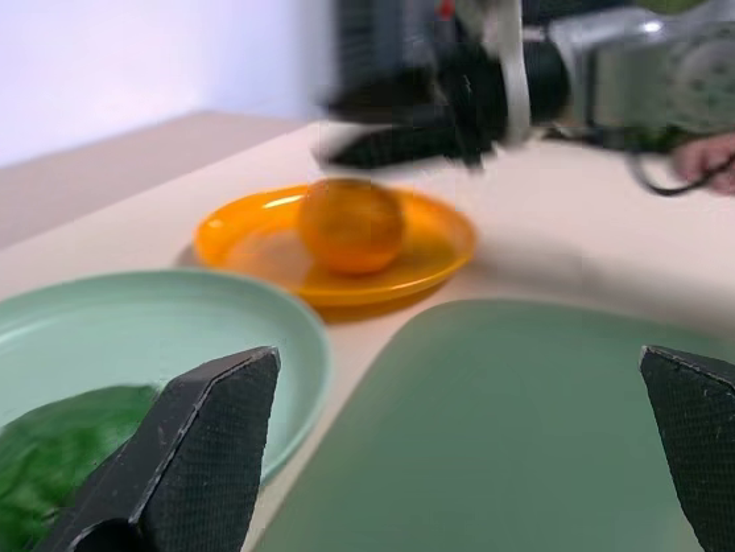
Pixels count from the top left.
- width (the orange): 6.8 centimetres
